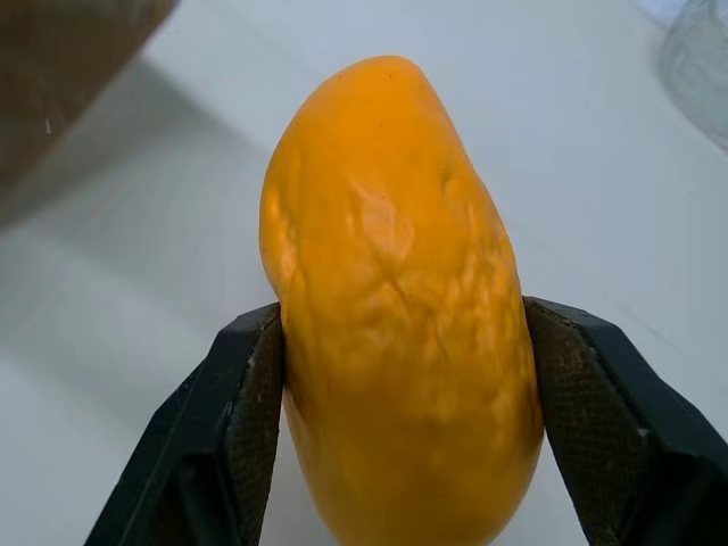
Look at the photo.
**Depth estimate for the point at (240, 317), please. Reply in plain English.**
The point at (240, 317) lies at roughly 0.087 m from the camera.

**What depth does the camera see the point at (286, 211) at? Reply in plain English.**
Looking through the camera, the point at (286, 211) is about 0.083 m away.

**Tell me if the point at (236, 514) is farther away than the point at (17, 222). True or false?**
false

**Depth estimate for the point at (360, 237), please. Reply in plain English.**
The camera is separated from the point at (360, 237) by 0.072 m.

**From the camera's point of view, is the point at (453, 519) more than 0.1 m away? True or false?**
false

